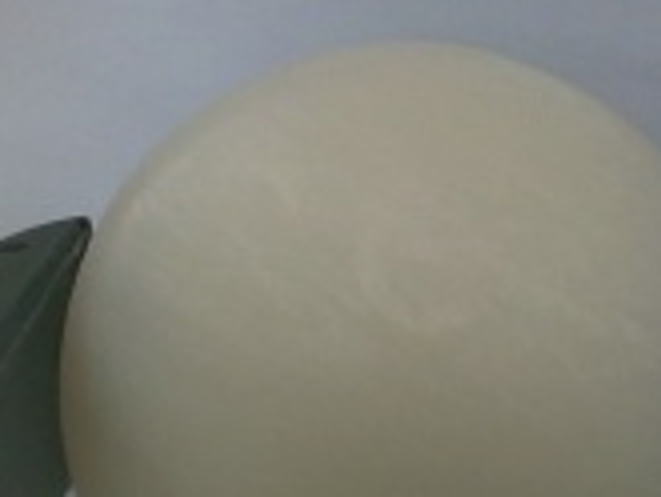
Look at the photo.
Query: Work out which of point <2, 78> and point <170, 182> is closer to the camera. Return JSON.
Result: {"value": "point <170, 182>"}
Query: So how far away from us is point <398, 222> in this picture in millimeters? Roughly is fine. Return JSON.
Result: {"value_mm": 68}
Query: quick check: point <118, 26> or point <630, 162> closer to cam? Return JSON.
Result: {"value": "point <630, 162>"}
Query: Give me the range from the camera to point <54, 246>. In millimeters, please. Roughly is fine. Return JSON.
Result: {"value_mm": 88}
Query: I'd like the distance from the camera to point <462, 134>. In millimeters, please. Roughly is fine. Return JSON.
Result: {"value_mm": 71}
